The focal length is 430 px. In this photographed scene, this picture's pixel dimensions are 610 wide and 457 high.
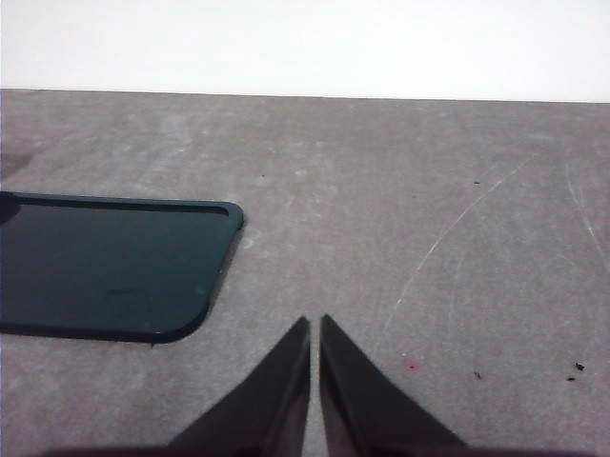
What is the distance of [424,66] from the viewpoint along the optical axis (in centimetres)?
64.7

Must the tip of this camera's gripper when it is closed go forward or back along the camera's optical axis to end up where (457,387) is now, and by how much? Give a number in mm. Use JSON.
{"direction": "forward", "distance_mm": 116}

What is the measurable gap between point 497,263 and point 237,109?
439mm

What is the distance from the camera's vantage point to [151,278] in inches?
12.24

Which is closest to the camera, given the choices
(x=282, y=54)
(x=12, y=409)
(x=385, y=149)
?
(x=12, y=409)

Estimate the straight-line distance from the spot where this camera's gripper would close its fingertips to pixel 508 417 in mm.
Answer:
158

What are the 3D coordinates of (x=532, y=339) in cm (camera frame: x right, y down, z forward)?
(13.6, 7.0, 26.8)

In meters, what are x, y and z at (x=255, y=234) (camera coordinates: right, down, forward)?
(-0.048, 0.006, 0.364)

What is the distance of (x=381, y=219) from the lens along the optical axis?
0.384m

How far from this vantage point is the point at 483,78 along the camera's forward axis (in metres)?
0.650

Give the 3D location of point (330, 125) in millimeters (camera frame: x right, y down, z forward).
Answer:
(24, -139, 582)

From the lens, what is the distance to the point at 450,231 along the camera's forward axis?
366 millimetres

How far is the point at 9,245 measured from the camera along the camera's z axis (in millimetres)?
346

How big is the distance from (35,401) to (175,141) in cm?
36.2

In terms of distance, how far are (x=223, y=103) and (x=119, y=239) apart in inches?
14.31

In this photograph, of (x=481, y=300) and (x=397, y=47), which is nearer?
(x=481, y=300)

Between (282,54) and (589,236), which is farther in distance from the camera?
(282,54)

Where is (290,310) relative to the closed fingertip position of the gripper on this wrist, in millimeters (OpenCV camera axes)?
(-16, 27, 165)

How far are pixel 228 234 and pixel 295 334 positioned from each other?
0.255 metres

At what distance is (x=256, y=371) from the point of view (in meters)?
0.090

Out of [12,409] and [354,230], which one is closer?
[12,409]

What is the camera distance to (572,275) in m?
0.319

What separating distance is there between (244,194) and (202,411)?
0.234 meters

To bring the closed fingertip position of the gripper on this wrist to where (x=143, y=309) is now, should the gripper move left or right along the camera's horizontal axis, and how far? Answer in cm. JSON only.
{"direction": "left", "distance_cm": 11.2}

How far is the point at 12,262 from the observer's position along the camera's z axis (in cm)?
32.8

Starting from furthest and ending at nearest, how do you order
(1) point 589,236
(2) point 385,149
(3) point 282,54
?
(3) point 282,54, (2) point 385,149, (1) point 589,236

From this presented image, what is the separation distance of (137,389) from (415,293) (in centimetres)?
18.5
